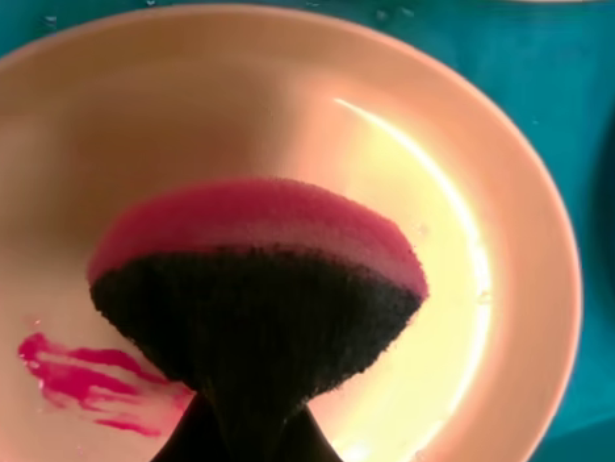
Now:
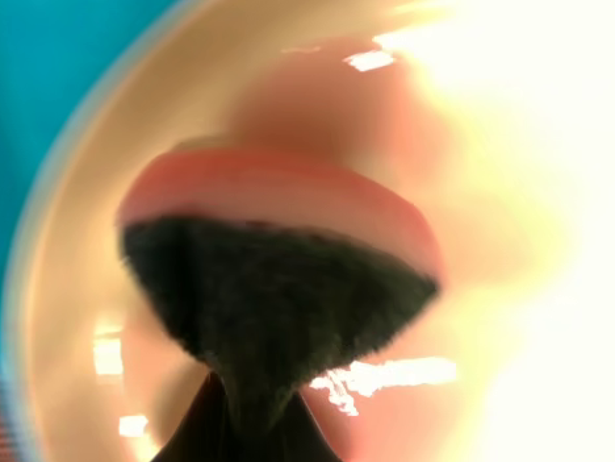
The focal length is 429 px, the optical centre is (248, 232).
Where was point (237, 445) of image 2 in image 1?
on the gripper
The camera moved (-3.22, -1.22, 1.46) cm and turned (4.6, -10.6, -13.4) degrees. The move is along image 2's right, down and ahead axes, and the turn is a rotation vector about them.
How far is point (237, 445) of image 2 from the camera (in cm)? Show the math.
In image 1: it moves with the camera, so can't triangulate
Estimated depth ≈ 6.5 cm
